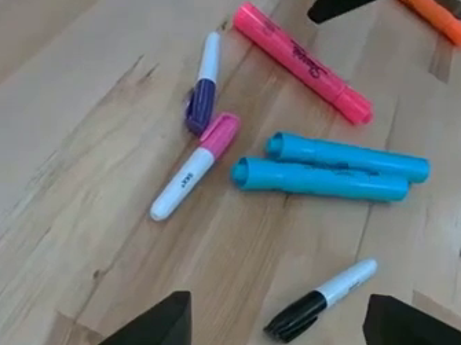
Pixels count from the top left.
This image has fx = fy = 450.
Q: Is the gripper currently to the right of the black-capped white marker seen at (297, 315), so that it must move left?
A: nope
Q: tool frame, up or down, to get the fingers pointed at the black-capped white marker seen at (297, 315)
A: down
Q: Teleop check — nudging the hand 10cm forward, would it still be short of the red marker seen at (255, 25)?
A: yep
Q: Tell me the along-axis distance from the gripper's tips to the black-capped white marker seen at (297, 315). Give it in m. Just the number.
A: 0.103
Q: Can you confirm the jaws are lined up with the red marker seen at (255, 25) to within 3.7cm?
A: nope
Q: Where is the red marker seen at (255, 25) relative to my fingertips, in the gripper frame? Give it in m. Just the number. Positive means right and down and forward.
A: -0.001, -0.089, 0.250
